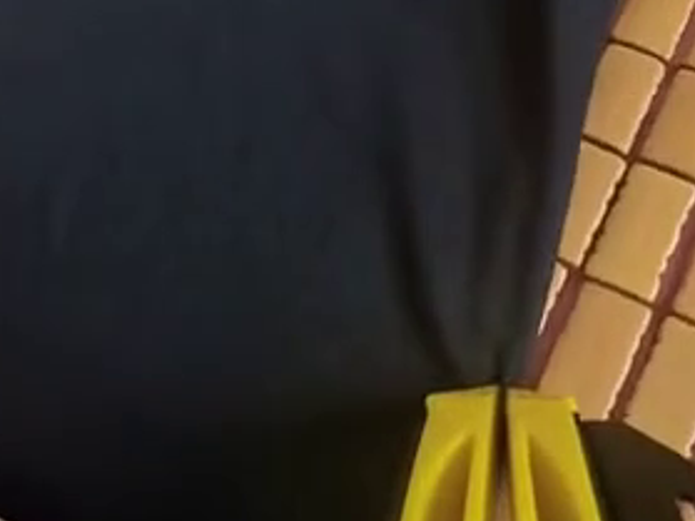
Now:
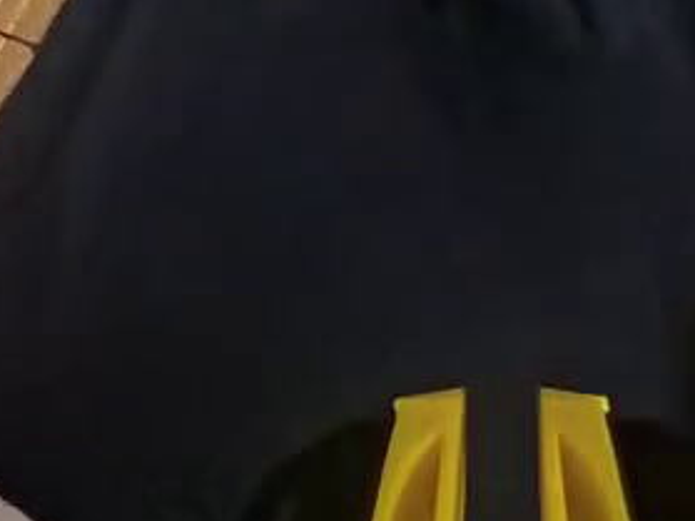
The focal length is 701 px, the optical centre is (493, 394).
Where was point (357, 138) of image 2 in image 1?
out of view
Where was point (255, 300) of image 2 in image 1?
[39, 3]
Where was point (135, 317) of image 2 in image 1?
out of view
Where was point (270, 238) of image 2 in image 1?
out of view
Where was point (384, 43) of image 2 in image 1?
out of view
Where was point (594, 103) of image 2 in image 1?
out of view
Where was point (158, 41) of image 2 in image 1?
out of view
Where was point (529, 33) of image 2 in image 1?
out of view
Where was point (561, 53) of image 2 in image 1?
out of view
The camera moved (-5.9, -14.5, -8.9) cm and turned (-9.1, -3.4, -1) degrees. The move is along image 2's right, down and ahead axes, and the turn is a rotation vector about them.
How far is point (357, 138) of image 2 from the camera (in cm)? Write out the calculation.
Match in image 1: out of view, so can't triangulate
Depth by eye ≈ 27.9 cm
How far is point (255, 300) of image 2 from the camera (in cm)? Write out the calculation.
Match in image 1: (39, 3)
Lens distortion: too large to triangulate
Depth by eye ≈ 28.4 cm
